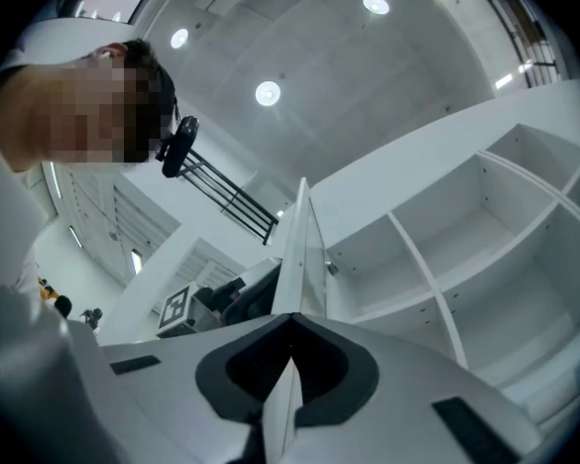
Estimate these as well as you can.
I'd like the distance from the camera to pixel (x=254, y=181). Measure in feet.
approx. 12.2 ft
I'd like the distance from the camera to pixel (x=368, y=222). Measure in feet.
approx. 1.7 ft
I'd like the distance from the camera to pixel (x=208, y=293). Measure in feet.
approx. 0.5 ft
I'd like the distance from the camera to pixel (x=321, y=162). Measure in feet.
approx. 13.8 ft
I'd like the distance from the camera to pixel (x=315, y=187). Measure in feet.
approx. 7.1 ft
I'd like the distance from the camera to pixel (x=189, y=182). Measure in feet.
approx. 5.8 ft
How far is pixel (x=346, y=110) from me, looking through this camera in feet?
approx. 10.7 ft
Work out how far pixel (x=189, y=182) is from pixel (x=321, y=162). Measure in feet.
approx. 11.9 ft
